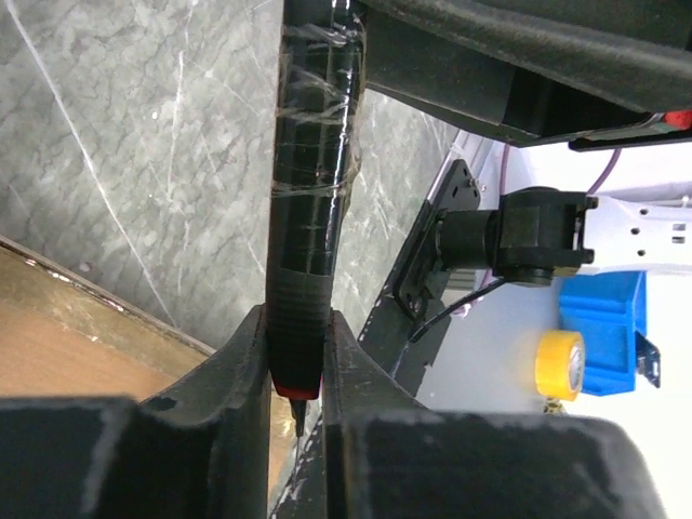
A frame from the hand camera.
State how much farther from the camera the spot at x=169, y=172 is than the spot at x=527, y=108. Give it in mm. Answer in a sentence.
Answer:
The camera's distance to the spot at x=169, y=172 is greater than its distance to the spot at x=527, y=108 by 141 millimetres.
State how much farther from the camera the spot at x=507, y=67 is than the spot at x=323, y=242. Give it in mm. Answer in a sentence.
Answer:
The camera's distance to the spot at x=507, y=67 is greater than its distance to the spot at x=323, y=242 by 28 millimetres.
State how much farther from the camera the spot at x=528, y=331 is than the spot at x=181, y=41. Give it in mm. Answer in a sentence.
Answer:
The camera's distance to the spot at x=528, y=331 is greater than its distance to the spot at x=181, y=41 by 453 millimetres.
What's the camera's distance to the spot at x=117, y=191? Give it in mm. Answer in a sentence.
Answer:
The spot at x=117, y=191 lies at roughly 257 millimetres from the camera.
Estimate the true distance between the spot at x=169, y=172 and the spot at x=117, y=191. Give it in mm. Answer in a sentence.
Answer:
The Euclidean distance from the spot at x=169, y=172 to the spot at x=117, y=191 measures 35 millimetres.
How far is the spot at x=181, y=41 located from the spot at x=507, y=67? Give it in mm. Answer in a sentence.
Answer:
distance from the spot at x=181, y=41 to the spot at x=507, y=67 is roughly 228 millimetres
